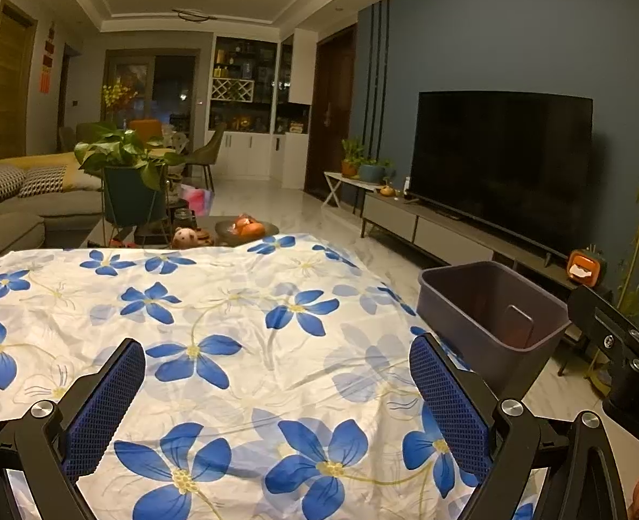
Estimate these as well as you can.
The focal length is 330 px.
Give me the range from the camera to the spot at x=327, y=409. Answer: Approximately 281mm.
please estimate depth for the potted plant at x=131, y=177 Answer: About 660mm.
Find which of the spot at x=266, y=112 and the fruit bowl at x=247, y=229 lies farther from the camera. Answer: The spot at x=266, y=112 is more distant.
